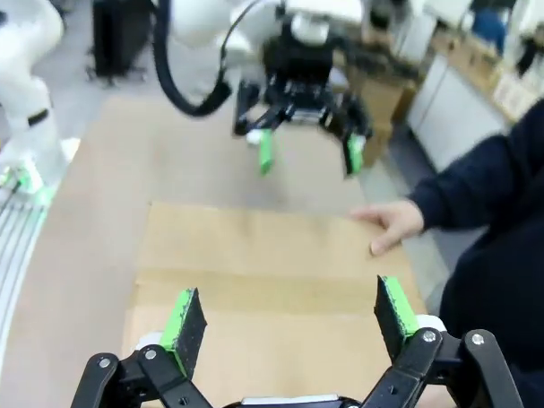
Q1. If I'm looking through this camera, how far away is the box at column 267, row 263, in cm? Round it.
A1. 36

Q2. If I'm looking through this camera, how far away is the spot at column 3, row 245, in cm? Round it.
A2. 52

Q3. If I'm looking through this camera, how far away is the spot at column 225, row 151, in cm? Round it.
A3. 65

